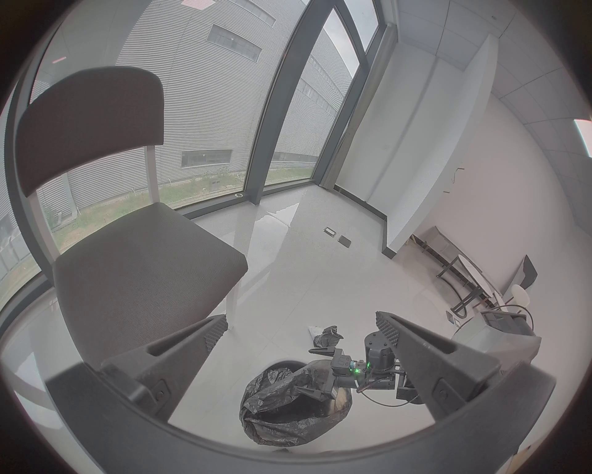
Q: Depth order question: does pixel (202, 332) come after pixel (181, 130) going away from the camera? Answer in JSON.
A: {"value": false}
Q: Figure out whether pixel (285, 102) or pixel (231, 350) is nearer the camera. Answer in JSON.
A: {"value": "pixel (231, 350)"}
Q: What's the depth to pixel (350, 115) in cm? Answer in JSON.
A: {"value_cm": 188.3}
